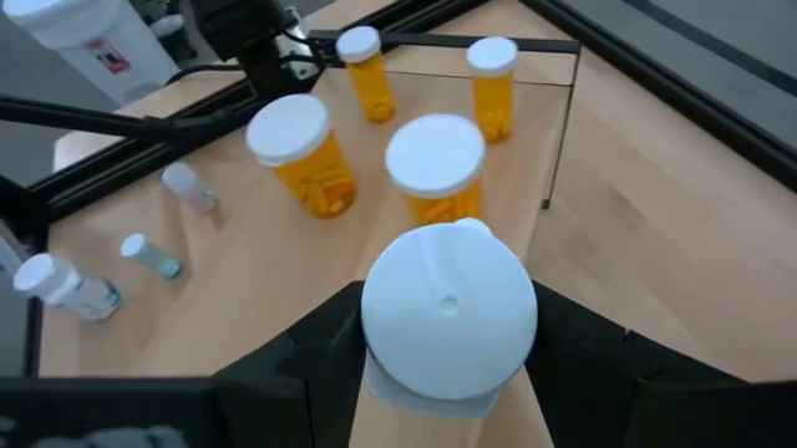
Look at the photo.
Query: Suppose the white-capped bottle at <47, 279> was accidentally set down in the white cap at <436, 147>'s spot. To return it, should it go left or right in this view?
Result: Left.
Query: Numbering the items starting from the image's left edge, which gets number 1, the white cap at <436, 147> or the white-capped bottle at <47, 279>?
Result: The white-capped bottle.
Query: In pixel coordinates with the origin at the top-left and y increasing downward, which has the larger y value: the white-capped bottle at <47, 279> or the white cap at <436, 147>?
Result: The white-capped bottle.
